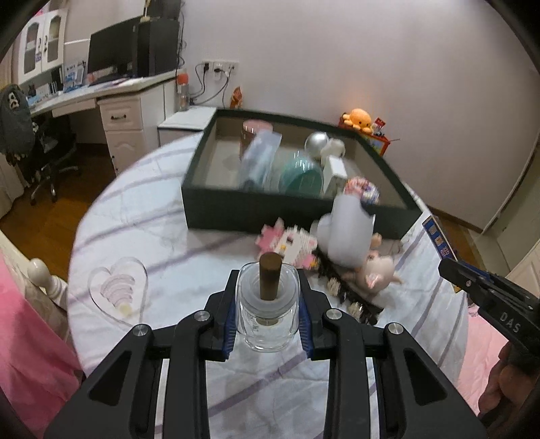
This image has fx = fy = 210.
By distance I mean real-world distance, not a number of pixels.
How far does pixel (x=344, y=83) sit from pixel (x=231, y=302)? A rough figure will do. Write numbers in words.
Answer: Fifty-seven inches.
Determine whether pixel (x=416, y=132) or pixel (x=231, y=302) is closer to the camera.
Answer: Pixel (x=231, y=302).
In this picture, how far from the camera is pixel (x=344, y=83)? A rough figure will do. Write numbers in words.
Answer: Forty-two inches.
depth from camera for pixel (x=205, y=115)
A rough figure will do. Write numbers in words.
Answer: Forty-five inches.
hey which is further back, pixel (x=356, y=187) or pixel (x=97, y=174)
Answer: Pixel (x=97, y=174).
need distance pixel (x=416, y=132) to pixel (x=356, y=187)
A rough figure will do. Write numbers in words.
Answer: Sixty-one inches.
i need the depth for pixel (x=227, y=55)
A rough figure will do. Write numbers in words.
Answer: Thirty-nine inches.
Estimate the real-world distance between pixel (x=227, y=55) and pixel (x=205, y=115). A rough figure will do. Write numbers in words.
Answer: Seventeen inches.
